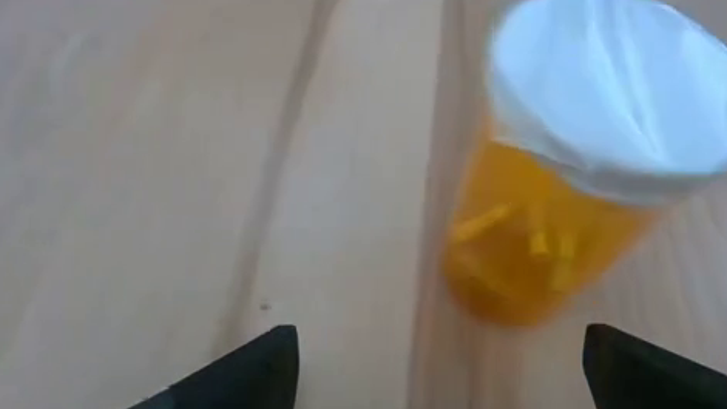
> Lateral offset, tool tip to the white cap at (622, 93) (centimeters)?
right 2.8
